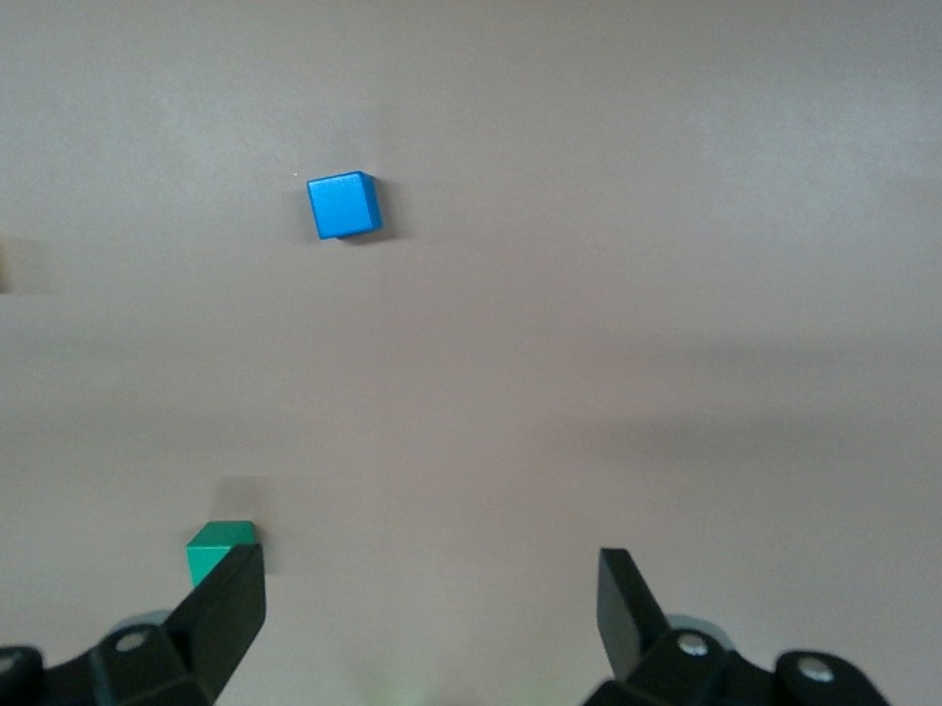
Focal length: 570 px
The green block @ <217, 537> would fall on which page of a book spread, right or left, if the image is printed as-is?
left

If you cut the photo in half but wanted to keep the green block @ <217, 537>, which half would you keep, left or right?
left

